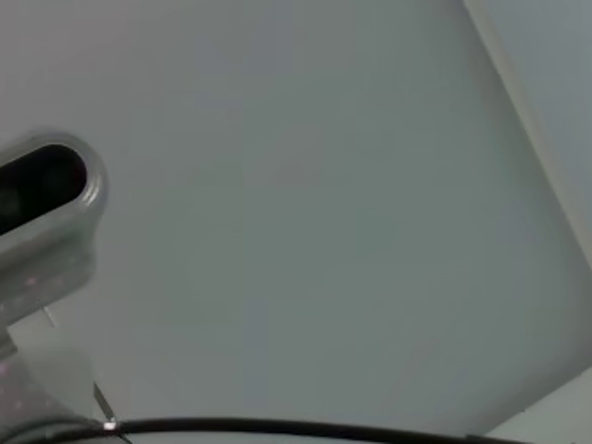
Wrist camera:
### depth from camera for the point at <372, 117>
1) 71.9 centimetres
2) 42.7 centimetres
1)

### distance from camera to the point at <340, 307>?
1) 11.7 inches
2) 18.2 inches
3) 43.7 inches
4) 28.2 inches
4)

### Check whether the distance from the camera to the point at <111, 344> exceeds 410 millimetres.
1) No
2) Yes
2)

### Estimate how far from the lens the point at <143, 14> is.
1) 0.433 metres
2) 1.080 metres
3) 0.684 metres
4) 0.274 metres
3)

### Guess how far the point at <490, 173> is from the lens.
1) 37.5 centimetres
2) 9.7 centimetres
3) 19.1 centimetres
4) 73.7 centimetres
4)

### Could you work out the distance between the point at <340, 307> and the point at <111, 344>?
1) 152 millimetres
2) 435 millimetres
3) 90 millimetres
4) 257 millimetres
1)

